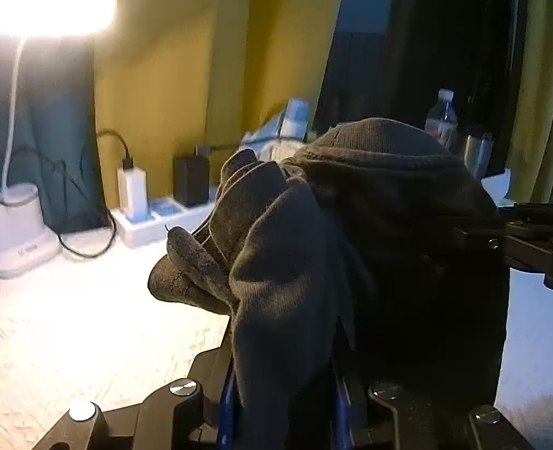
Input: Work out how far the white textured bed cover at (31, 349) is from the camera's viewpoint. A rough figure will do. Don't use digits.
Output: two hundred twenty-one millimetres
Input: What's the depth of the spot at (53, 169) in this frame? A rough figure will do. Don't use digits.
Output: three hundred sixty-four millimetres
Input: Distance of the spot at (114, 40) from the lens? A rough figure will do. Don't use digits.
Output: three hundred twenty millimetres
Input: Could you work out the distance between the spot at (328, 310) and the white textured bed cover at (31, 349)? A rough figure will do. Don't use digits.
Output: two hundred seventy-two millimetres
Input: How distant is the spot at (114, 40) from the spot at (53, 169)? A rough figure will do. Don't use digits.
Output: one hundred seventy-nine millimetres
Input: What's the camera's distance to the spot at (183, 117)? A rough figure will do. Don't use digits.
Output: four hundred twenty millimetres
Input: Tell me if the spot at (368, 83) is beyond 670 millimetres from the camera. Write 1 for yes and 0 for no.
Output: 1
